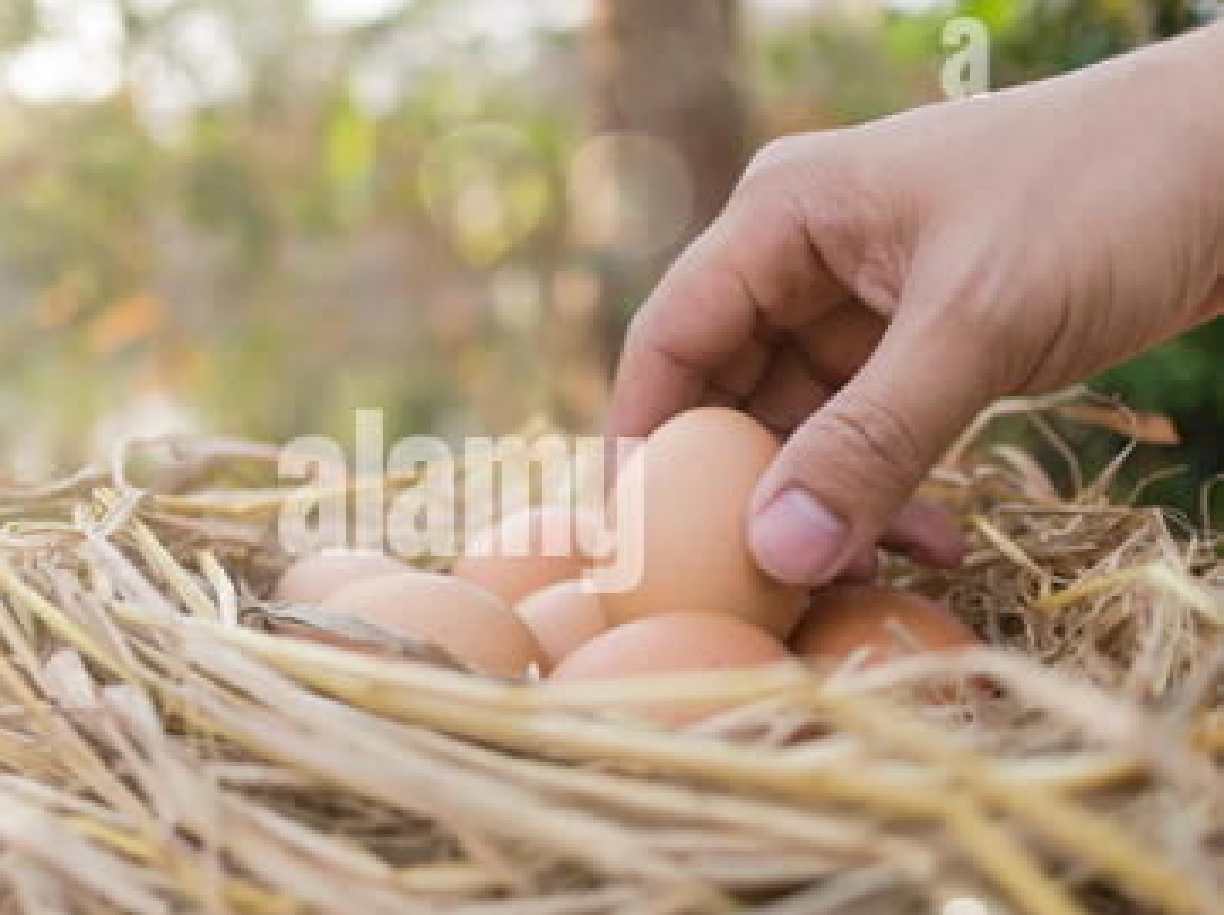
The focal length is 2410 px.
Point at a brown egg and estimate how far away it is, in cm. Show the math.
Position in the image: (673, 648)
Edge pixels: (554, 672), (774, 638)
Apparent size = √((774 - 554)² + (672 - 638)²) = 223 px
Physical size ≈ 5.1 cm
Depth = focal length · physical size / apparent size = 2410 · 5.1 / 223 = 55.1 cm
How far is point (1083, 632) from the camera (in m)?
0.569
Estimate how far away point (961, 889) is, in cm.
41.5
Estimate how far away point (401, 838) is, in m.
0.462
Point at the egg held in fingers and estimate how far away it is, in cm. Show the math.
Position in the image: (693, 526)
Edge pixels: (689, 608), (700, 408)
Apparent size = √((700 - 689)² + (608 - 408)²) = 200 px
Physical size ≈ 4.9 cm
Depth = focal length · physical size / apparent size = 2410 · 4.9 / 200 = 59.0 cm
